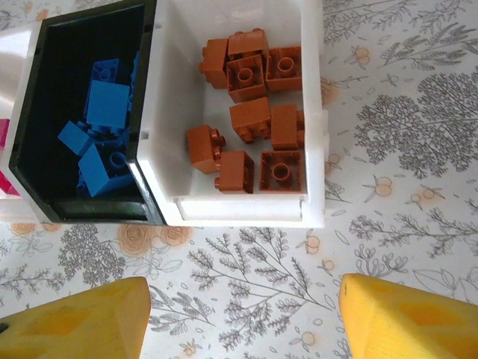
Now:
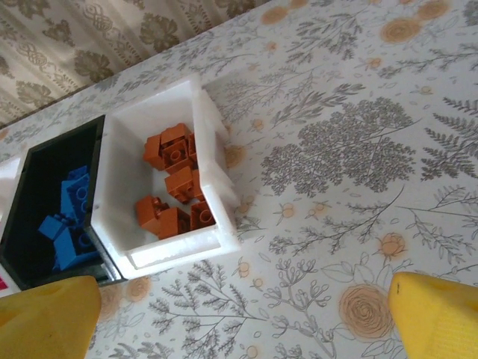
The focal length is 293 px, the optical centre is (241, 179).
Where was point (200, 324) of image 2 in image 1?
[249, 292]
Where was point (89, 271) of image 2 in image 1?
[125, 206]
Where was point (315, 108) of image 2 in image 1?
[453, 51]
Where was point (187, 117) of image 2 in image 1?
[270, 21]
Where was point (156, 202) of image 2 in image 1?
[214, 135]
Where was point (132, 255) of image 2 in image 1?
[182, 203]
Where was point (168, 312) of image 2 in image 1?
[211, 268]
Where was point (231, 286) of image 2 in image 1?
[293, 259]
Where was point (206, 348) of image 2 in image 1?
[254, 320]
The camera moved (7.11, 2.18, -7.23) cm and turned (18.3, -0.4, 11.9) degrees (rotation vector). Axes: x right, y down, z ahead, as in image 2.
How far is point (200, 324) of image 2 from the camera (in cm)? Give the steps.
Match in image 1: (249, 292)
Lens distortion: small
Without the rotation = (249, 292) rotated by (-18.3, 0.4, -11.9) degrees = (292, 413)
Disparity in x = 292 - 200 = 92 px
Pixels from centre = 292 - 241 = 51 px
Depth = (focal length × move right - pixels from centre × move ahead) / disparity = (293 × 7.11 - 51 × (-7.23)) / 92 = (2083.23 - (-368.73)) / 92 = 2451.96 / 92 = 26.7 cm
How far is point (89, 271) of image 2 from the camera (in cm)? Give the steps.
Match in image 1: (125, 206)
Lens distortion: small
Without the rotation = (125, 206) rotated by (-18.3, 0.4, -11.9) degrees = (135, 333)
Disparity in y = 333 - 271 = 62 px
Pixels from centre = 333 - 179 = 154 px
Depth = (focal length × move down - pixels from centre × move ahead) / disparity = (293 × 2.18 - 154 × (-7.23)) / 62 = (638.74 - (-1113.42)) / 62 = 1752.16 / 62 = 28.3 cm
